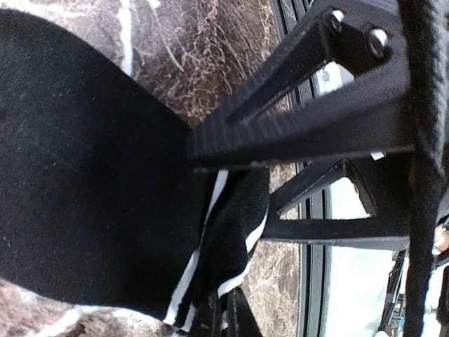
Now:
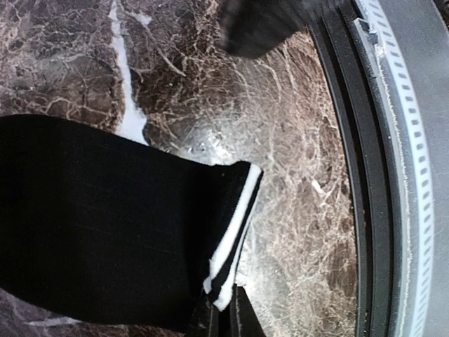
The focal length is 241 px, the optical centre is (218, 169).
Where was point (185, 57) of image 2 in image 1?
[185, 52]
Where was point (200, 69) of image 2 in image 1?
[197, 68]
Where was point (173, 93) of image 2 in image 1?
[171, 85]
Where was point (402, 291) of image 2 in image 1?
[330, 296]
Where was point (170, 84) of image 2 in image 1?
[169, 75]
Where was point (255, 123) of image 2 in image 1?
hidden
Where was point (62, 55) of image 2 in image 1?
[62, 7]
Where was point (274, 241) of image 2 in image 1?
hidden
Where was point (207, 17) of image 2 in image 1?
[207, 20]
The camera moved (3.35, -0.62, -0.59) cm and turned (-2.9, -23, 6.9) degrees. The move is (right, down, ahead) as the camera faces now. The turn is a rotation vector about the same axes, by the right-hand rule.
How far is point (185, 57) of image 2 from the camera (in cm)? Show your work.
In image 1: (185, 52)
Lens distortion: too large to triangulate
Depth by eye ~ 10.2 cm
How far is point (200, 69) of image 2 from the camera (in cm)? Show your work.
In image 1: (197, 68)
Lens distortion: too large to triangulate
Depth by eye ~ 10.4 cm
